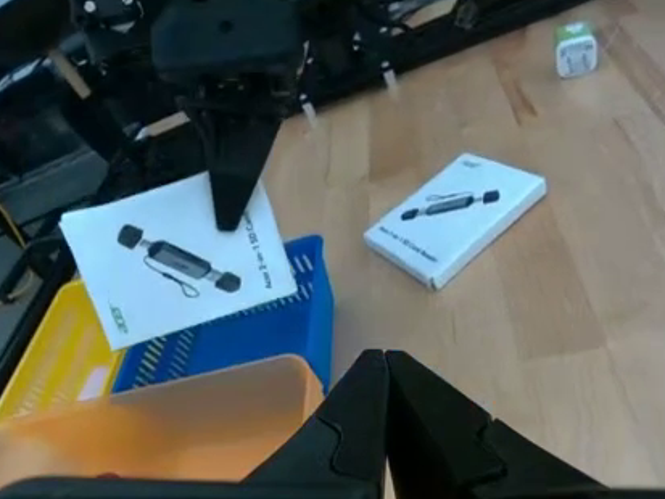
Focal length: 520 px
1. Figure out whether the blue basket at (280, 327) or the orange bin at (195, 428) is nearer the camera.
the orange bin
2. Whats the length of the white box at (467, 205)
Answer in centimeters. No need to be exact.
around 12 cm
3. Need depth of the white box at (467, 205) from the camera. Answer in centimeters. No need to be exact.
around 40 cm
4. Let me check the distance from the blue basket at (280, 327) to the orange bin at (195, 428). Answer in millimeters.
around 101 mm
